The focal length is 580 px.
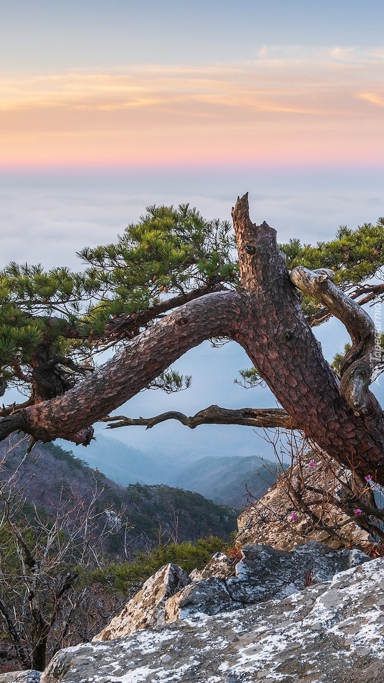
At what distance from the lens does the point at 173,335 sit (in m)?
4.23

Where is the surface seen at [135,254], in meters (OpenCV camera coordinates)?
(-0.50, -0.78, 5.15)

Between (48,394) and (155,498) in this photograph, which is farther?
(155,498)

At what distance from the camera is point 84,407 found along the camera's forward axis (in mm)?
4359

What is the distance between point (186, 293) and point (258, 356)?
4.80 feet

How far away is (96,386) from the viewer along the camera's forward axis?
4.31m

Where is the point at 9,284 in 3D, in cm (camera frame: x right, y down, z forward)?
(-155, -49, 492)

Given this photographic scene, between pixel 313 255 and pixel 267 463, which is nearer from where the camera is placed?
pixel 267 463

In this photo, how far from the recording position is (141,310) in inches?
200

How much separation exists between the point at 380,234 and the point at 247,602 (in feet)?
15.8

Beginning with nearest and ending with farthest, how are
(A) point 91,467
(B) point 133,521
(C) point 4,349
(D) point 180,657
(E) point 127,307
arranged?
(D) point 180,657, (C) point 4,349, (E) point 127,307, (B) point 133,521, (A) point 91,467

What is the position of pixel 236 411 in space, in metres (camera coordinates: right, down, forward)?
(0.50, 0.78, 6.43)

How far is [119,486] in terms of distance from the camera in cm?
2205

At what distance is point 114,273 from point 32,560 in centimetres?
273

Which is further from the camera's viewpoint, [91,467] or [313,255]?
[91,467]

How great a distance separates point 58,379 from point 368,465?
2.77 metres

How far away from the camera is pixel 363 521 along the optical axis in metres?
4.04

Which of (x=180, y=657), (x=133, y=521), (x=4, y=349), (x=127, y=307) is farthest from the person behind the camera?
(x=133, y=521)

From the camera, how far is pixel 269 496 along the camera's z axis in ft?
20.6

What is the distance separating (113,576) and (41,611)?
2529 mm

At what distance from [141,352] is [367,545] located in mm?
2174

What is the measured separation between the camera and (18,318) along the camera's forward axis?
4461 millimetres

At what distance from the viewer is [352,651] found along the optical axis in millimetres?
1261
